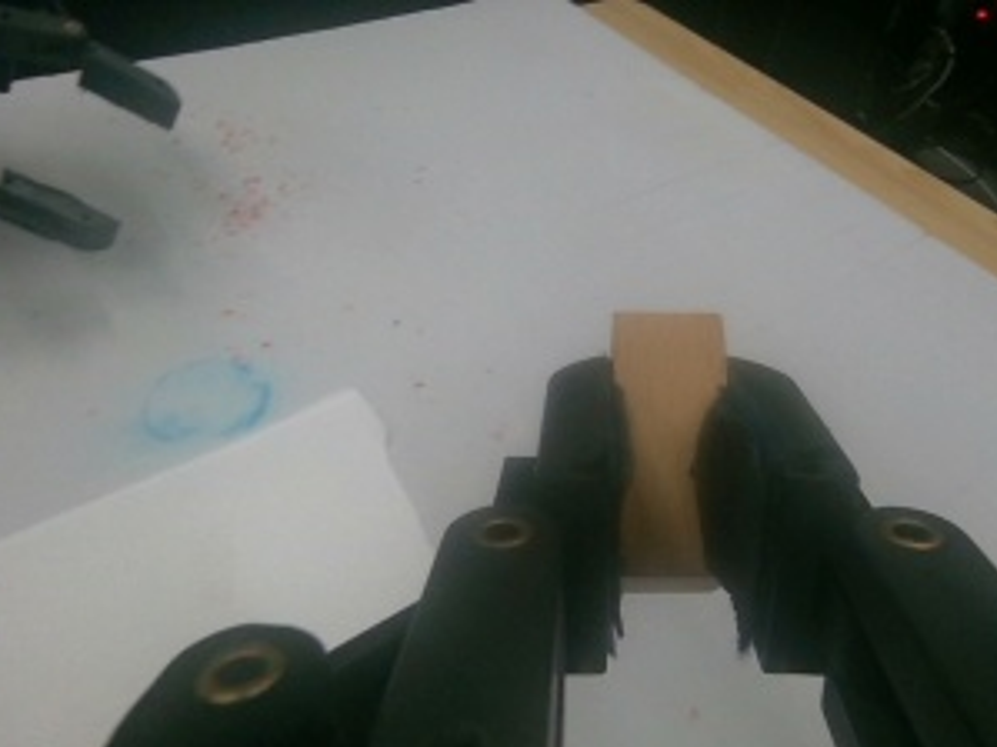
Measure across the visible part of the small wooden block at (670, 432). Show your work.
Real span ~ 3.8 cm
Endpoints: (670, 315), (670, 591)
Span in pixels = 591 - 315 = 276 px
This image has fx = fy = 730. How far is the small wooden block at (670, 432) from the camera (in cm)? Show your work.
Distance = focal length * real span / span in pixels = 730 * 3.8 / 276 = 10.1 cm
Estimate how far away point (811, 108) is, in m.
0.56
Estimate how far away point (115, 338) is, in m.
0.31
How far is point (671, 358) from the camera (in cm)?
9.9
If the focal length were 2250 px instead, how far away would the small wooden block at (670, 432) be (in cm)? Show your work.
Distance = focal length * real span / span in pixels = 2250 * 3.8 / 276 = 31.0 cm
